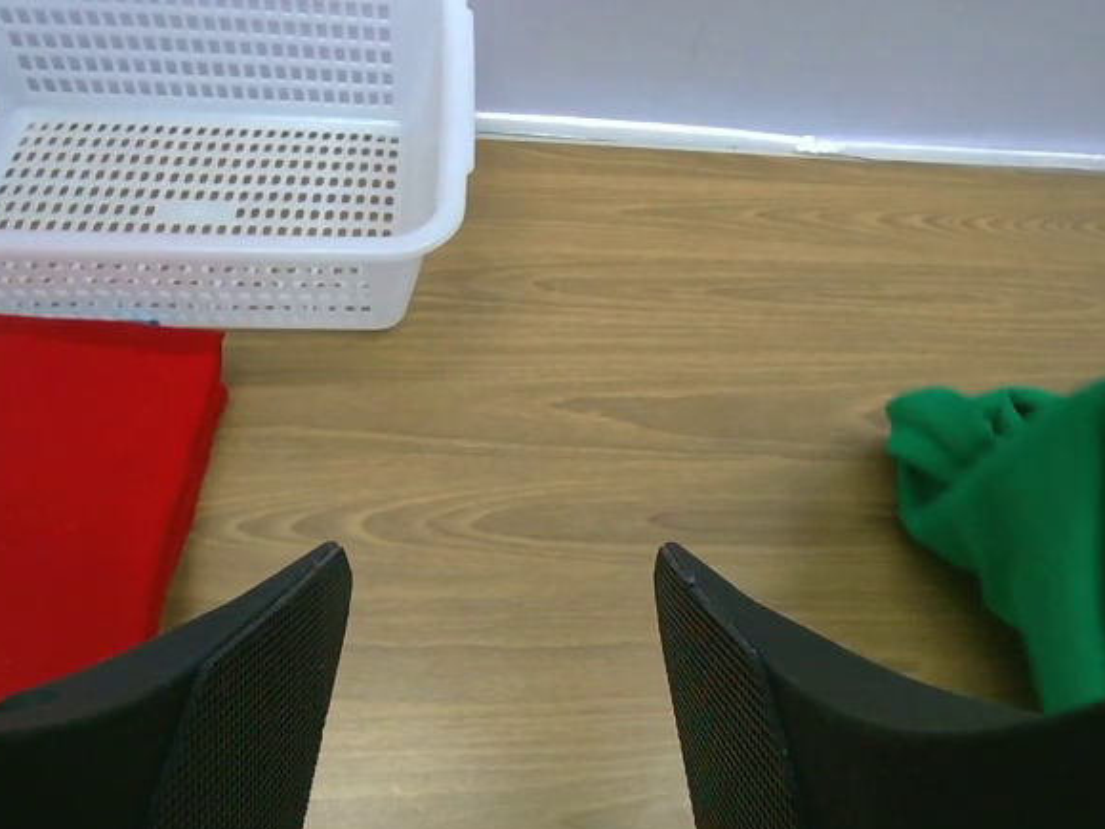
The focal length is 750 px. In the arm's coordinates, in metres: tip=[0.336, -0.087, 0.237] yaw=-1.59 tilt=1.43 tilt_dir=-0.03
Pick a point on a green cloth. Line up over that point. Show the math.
Green cloth: pixel (1014, 476)
Where the gripper would land: (473, 763)
Offset right in the picture ≈ 0.223 m
Offset up in the picture ≈ 0.098 m
Picture right, in the arm's axes = (cos(yaw), sin(yaw)) = (cos(-1.59), sin(-1.59)) = (-0.019, -1.000)
Picture up, in the arm's axes = (-sin(yaw), cos(yaw)) = (1.000, -0.019)
Move = offset right * picture right + offset up * picture up = 0.223 * (-0.019, -1.000) + 0.098 * (1.000, -0.019) = (0.094, -0.225) m
Target = tip + move = (0.336, -0.087) + (0.094, -0.225) = (0.430, -0.312) m
Length of the move = sqrt(0.094^2 + (-0.225)^2) = 0.244 m
Already lined up (within 0.02 m)? 0.244 >= 0.02, so no
